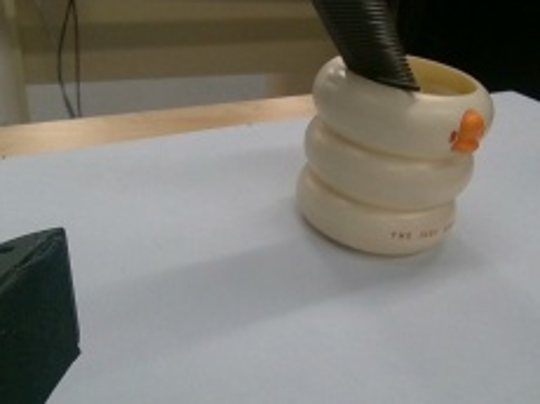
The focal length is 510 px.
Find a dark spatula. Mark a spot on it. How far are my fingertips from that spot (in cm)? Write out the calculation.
Where the fingertips would meet: pixel (318, 266), depth ≈ 11.2 cm
Dark spatula: pixel (360, 19), depth ≈ 24.5 cm
Forward = object depth − fingertip depth = 24.5 − 11.2 = 13.3 cm
Right of the fingertips ≈ 3.3 cm
Down from the fingertips ≈ -11.1 cm
Distance = √(forward² + right² + down²) = √(13.3² + 3.3² + (-11.1)²) = 17.6 cm
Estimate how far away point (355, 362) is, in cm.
23.6
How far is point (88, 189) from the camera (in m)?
0.332
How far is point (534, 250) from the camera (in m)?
0.338
